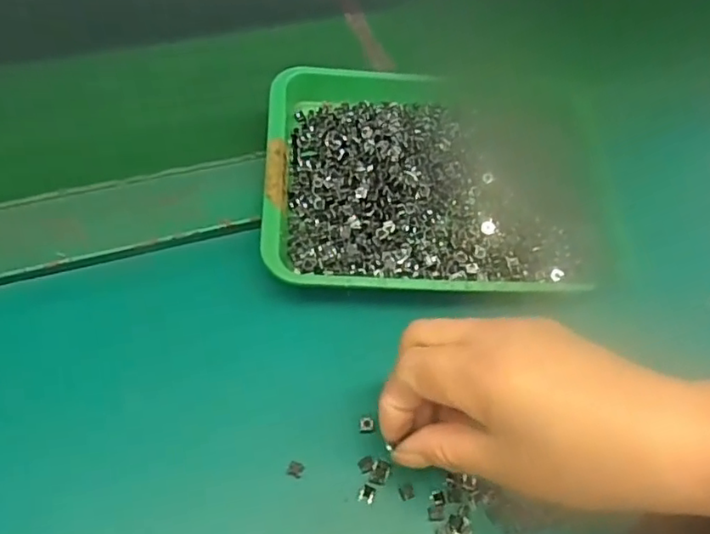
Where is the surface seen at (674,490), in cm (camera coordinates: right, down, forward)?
(11.0, 7.7, 21.0)

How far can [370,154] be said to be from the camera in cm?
37.8

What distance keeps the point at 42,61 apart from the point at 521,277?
1.379 feet

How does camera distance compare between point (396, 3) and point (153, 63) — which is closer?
point (153, 63)

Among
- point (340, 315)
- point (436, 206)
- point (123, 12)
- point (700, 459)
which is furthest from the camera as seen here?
point (123, 12)

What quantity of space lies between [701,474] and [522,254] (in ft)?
0.57

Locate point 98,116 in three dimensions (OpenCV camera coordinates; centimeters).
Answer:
(-21.9, -12.9, 52.0)

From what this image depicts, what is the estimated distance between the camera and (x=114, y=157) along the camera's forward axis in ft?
1.72

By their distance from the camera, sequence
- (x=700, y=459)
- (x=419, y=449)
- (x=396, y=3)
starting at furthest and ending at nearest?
(x=396, y=3)
(x=419, y=449)
(x=700, y=459)

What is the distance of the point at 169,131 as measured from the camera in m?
0.54

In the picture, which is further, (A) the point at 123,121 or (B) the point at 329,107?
(A) the point at 123,121

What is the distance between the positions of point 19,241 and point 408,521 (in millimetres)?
261

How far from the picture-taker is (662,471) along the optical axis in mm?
210

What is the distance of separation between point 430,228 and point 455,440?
0.16 meters

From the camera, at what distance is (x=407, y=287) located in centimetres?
33.3

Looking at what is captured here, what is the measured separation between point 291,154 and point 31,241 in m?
0.16

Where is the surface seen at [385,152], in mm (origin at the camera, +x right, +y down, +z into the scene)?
(19, -71, 378)

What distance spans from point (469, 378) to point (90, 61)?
44.8 cm

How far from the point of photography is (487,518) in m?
0.28

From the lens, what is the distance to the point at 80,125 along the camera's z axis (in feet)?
1.69

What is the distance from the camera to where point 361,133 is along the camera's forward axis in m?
0.39

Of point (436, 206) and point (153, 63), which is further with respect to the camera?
point (153, 63)

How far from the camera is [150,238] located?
0.36 metres
